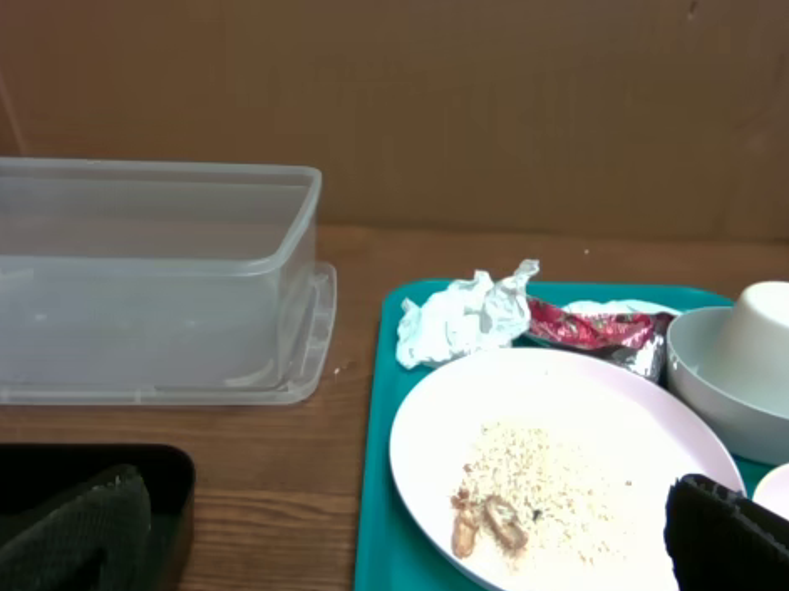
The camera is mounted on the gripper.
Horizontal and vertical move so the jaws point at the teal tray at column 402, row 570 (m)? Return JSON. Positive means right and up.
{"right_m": -0.004, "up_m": -0.155}
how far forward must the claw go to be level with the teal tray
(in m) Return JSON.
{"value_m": 0.105}
